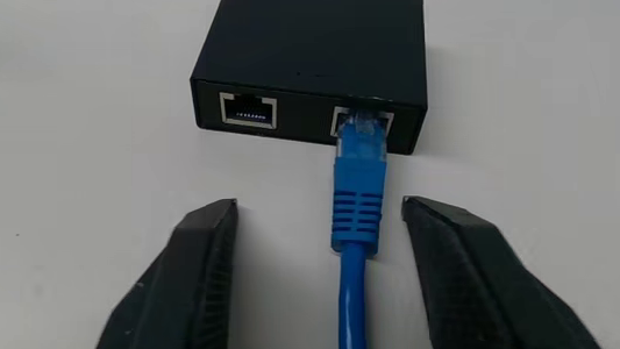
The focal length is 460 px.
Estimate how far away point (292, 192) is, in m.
0.11
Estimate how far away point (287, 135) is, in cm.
12.0
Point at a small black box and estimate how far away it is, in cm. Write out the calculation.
Position in the image: (299, 52)
Edges: (202, 51), (425, 74)
Apparent span = √((425 - 202)² + (74 - 51)²) = 224 px
True span ≈ 5.5 cm
Depth = focal length × true span / apparent span = 460 × 5.5 / 224 = 11.3 cm
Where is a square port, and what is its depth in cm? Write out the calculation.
Position in the image: (250, 111)
Edges: (221, 107), (276, 113)
Apparent span = √((276 - 221)² + (113 - 107)²) = 55 px
True span ≈ 1.4 cm
Depth = focal length × true span / apparent span = 460 × 1.4 / 55 = 11.7 cm
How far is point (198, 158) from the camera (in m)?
0.12
